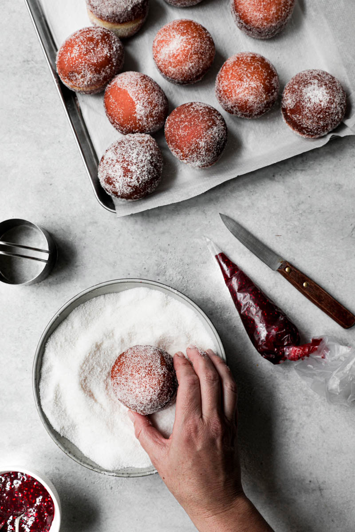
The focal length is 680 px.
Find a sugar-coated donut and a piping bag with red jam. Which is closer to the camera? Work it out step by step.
Sugar-coated donut: at (144, 378), depth: about 72.7 cm
Piping bag with red jam: at (262, 315), depth: about 81.7 cm
Compare the depths: 72.7 < 81.7
Closer: sugar-coated donut
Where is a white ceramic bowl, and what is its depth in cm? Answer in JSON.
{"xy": [63, 315], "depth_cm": 78.0}
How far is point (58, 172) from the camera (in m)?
0.841
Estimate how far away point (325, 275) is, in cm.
84.4
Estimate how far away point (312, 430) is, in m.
0.840
